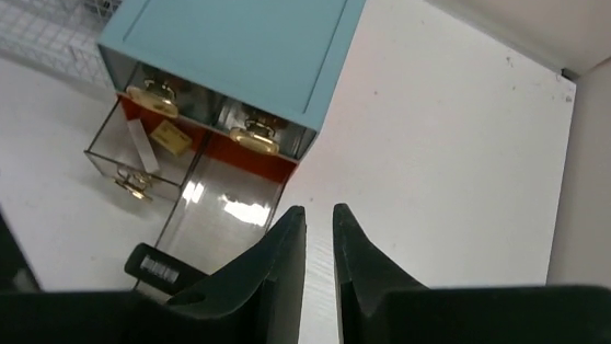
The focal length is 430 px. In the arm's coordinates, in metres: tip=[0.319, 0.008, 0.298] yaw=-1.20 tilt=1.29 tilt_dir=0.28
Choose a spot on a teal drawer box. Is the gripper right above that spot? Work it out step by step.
Teal drawer box: at (229, 36)
Going straight down, the gripper lands at: (244, 293)
Gap right in the image ≈ -0.037 m
Gap up in the image ≈ 0.165 m
Image right, in the arm's axes = (cos(yaw), sin(yaw)) = (cos(-1.20), sin(-1.20)) = (0.362, -0.932)
Image up, in the arm's axes = (-sin(yaw), cos(yaw)) = (0.932, 0.362)
Move = gap right × image right + gap up × image up = -0.037 × (0.362, -0.932) + 0.165 × (0.932, 0.362) = (0.140, 0.094) m
New position = tip + move = (0.319, 0.008) + (0.140, 0.094) = (0.459, 0.102) m
Length of the move = √(0.140² + 0.094²) = 0.169 m
Lined up (within 0.02 m)? 0.169 ≥ 0.02, so no
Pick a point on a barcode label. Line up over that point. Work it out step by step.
Barcode label: at (149, 264)
Going straight down, the gripper lands at: (244, 293)
Gap right in the image ≈ -0.077 m
Gap up in the image ≈ 0.012 m
Image right, in the arm's axes = (cos(yaw), sin(yaw)) = (cos(-1.20), sin(-1.20)) = (0.362, -0.932)
Image up, in the arm's axes = (-sin(yaw), cos(yaw)) = (0.932, 0.362)
Move = gap right × image right + gap up × image up = -0.077 × (0.362, -0.932) + 0.012 × (0.932, 0.362) = (-0.017, 0.076) m
New position = tip + move = (0.319, 0.008) + (-0.017, 0.076) = (0.302, 0.084) m
Length of the move = √((-0.017)² + 0.076²) = 0.078 m
Lined up before moving (within 0.02 m)? 0.078 ≥ 0.02, so no
